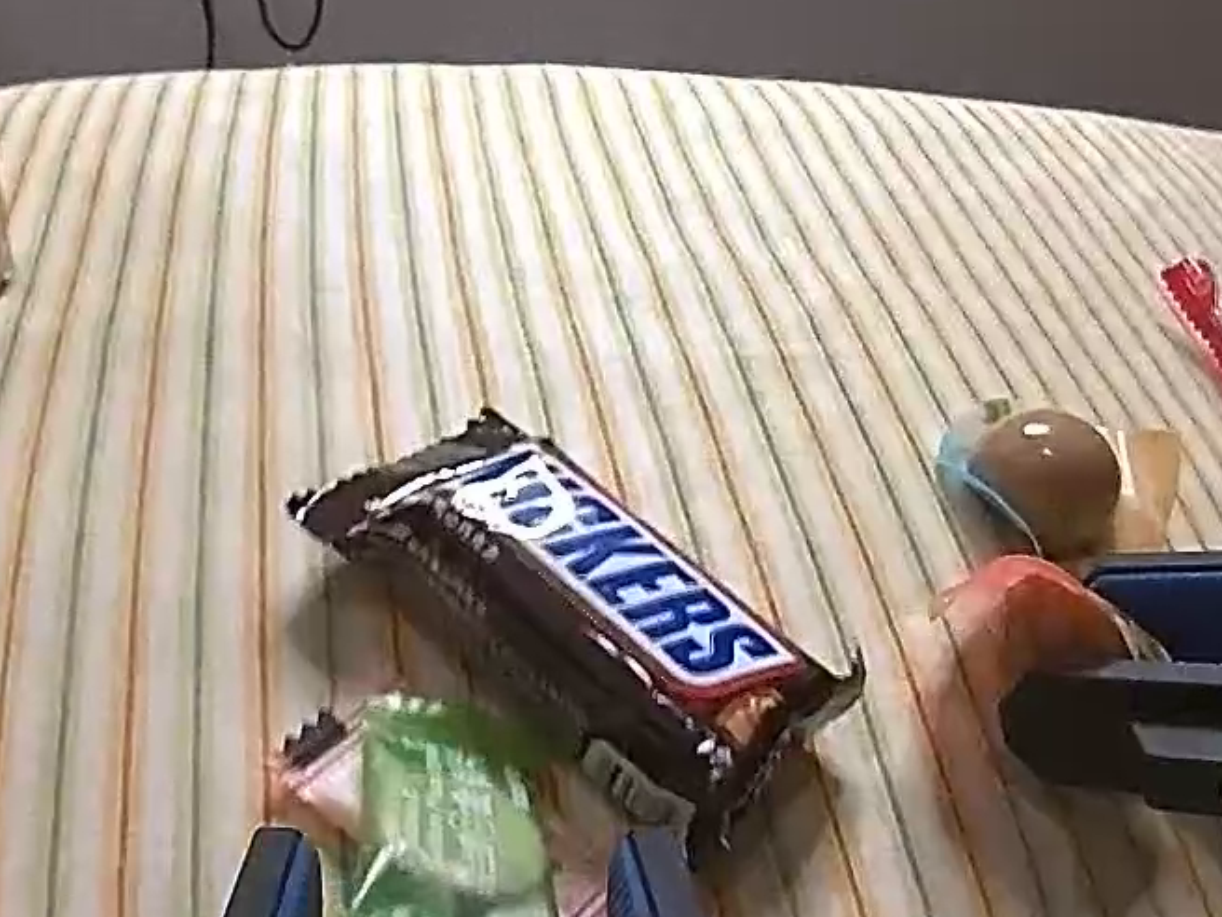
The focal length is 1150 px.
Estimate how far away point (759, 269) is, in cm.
22.6
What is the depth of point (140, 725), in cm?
15.1
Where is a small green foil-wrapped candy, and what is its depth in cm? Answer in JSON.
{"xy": [449, 862], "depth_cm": 12.3}
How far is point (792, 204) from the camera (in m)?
0.244
